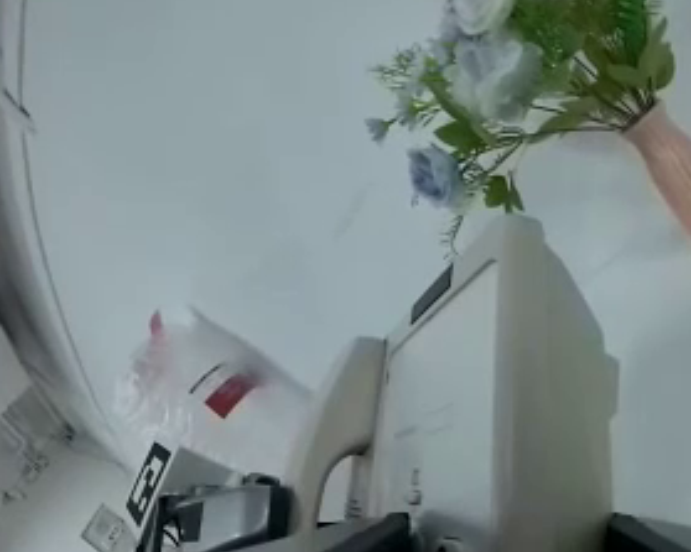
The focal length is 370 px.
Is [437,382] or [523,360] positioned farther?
[437,382]

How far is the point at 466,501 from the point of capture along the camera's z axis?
7.2cm

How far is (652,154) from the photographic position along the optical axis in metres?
0.222

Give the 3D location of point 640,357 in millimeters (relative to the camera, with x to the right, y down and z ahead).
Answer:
(223, 58, 223)

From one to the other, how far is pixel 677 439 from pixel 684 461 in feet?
0.058

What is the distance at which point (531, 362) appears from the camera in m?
0.076

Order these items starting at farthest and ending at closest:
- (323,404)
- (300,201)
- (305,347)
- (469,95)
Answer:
(305,347) → (300,201) → (469,95) → (323,404)

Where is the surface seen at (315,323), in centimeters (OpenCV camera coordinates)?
(-5.8, 8.9, 75.3)

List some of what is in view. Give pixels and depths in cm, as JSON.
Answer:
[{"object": "flowers", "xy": [541, 18], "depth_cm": 18.2}]

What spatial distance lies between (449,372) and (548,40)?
20.8 cm

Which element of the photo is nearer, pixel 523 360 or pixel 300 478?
pixel 523 360

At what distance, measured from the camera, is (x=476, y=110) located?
0.226 metres

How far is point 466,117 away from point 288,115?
1.212 feet

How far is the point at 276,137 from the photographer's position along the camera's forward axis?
583 millimetres

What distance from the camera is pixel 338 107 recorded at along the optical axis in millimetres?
503

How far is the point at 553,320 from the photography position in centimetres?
8.2

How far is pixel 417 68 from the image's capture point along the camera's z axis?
291 mm

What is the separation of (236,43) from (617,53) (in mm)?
512
